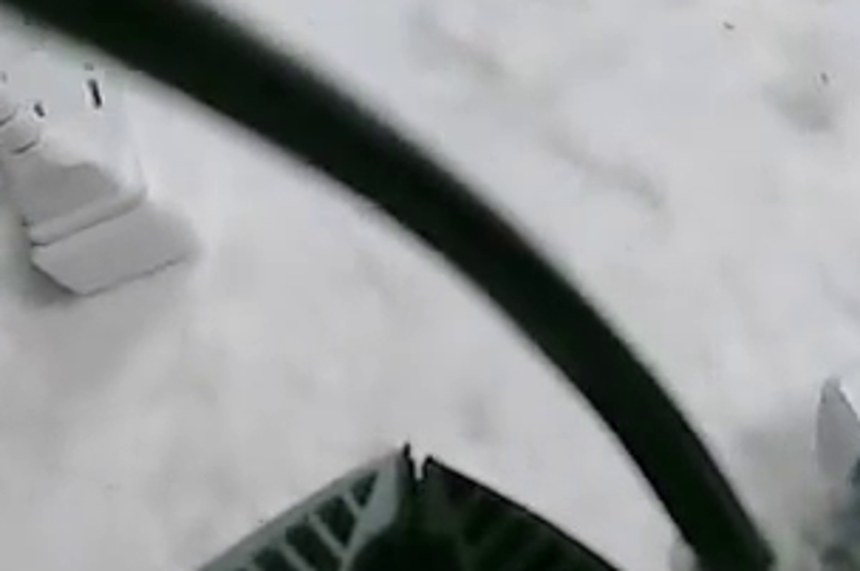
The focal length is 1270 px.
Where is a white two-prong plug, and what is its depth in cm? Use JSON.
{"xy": [52, 125], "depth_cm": 22.6}
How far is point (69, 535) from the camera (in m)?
0.232
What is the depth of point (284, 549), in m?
0.110
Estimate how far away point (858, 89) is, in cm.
23.6
